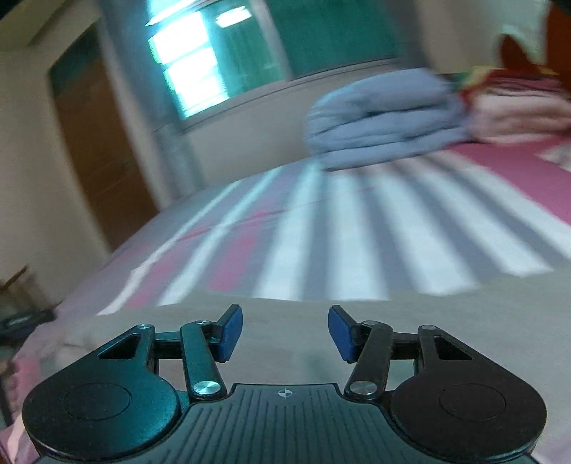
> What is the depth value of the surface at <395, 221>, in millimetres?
381 mm
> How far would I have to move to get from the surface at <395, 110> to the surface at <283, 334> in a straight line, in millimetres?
723 mm
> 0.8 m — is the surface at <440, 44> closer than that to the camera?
No
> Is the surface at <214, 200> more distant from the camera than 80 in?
No
